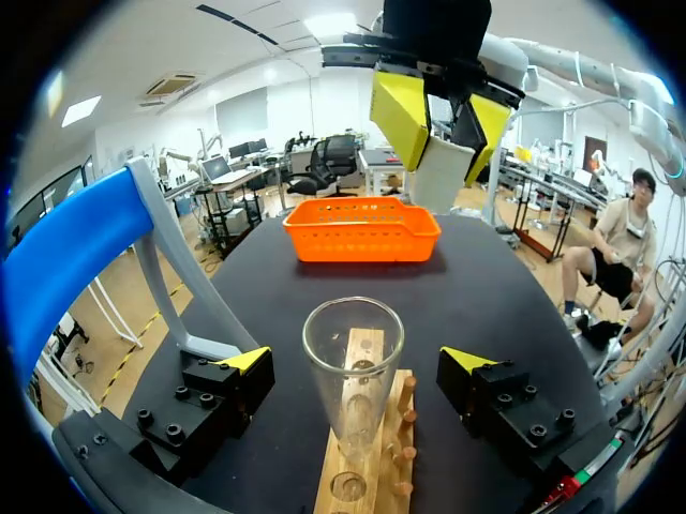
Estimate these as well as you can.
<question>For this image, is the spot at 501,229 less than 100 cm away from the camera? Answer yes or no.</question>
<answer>no</answer>
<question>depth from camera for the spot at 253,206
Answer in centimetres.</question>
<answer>248 cm</answer>
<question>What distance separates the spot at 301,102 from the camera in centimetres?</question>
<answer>407 cm</answer>
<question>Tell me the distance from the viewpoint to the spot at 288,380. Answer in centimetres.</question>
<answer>24 cm</answer>
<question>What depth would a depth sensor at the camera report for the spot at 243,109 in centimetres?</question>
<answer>416 cm</answer>
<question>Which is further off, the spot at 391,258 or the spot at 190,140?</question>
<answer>the spot at 190,140</answer>
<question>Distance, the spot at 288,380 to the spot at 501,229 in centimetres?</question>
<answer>243 cm</answer>
